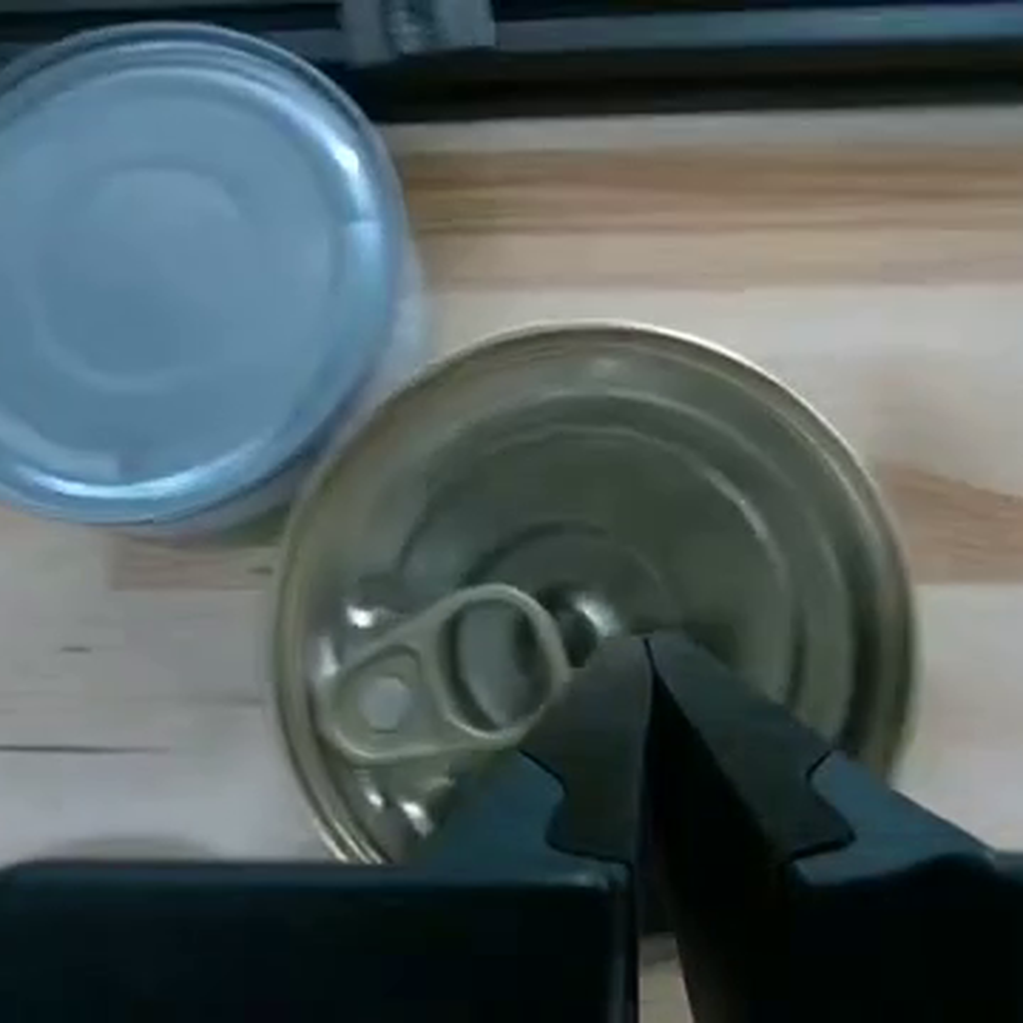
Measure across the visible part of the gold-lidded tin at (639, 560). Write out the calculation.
Real size: about 8.2 cm
Edges: (278, 626), (887, 516)
Size in the image = sqrt((887 - 278)^2 + (626 - 516)^2) = 619 px
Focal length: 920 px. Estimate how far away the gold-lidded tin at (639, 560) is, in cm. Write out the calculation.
Depth = focal length * real size / size in the image = 920 * 8.2 / 619 = 12.2 cm
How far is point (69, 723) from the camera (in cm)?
16.2
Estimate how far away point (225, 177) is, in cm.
14.6
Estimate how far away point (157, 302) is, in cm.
14.2
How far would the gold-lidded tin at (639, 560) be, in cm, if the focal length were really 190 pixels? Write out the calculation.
Depth = focal length * real size / size in the image = 190 * 8.2 / 619 = 2.5 cm
